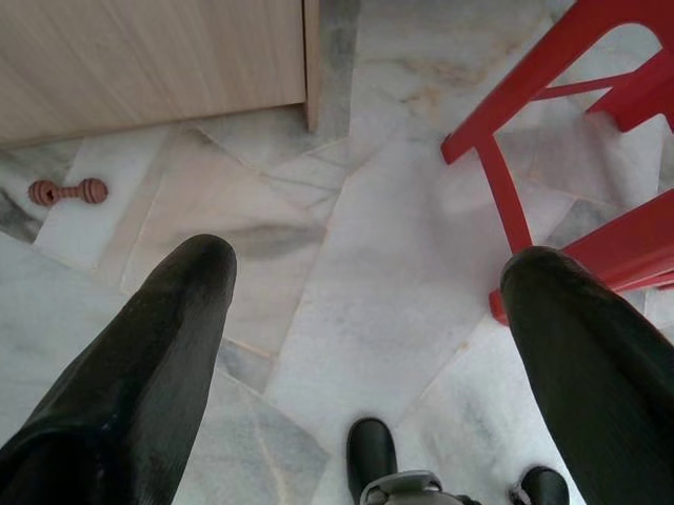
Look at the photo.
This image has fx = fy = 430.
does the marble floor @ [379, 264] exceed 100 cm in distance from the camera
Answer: nope
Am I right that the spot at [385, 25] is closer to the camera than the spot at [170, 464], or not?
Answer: nope
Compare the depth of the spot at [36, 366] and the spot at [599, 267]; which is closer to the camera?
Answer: the spot at [599, 267]
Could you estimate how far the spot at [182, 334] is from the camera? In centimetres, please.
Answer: around 6.9 cm
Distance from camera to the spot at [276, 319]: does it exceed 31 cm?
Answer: yep
